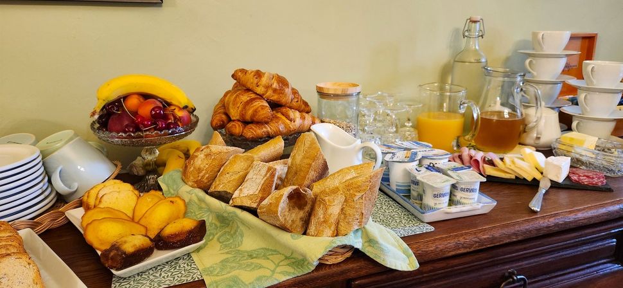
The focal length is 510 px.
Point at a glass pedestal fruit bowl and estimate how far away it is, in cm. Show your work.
Position in the image: (147, 146)
Edges: (98, 138), (193, 130)
Size in the image = √((193 − 98)² + (138 − 130)²) = 95 px
True size ≈ 19.1 cm
Depth = focal length × true size ÷ size in the image = 510 × 19.1 ÷ 95 = 102.5 cm
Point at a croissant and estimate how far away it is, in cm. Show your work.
Position in the image: (272, 88)
Edges: (234, 71), (311, 107)
Size in the image = √((311 − 234)² + (107 − 71)²) = 85 px
True size ≈ 18.9 cm
Depth = focal length × true size ÷ size in the image = 510 × 18.9 ÷ 85 = 113.4 cm
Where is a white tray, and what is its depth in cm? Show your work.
Position in the image: (147, 262)
Edges: (65, 213), (187, 253)
Size in the image = √((187 − 65)² + (253 − 213)²) = 128 px
True size ≈ 20.5 cm
Depth = focal length × true size ÷ size in the image = 510 × 20.5 ÷ 128 = 81.7 cm
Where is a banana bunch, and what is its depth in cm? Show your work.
Position in the image: (142, 88)
Edges: (98, 89), (185, 94)
Size in the image = √((185 − 98)² + (94 − 89)²) = 87 px
True size ≈ 18.0 cm
Depth = focal length × true size ÷ size in the image = 510 × 18.0 ÷ 87 = 105.5 cm
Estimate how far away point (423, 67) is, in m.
1.517
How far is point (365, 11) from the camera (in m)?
1.385
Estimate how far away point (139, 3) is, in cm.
117.3
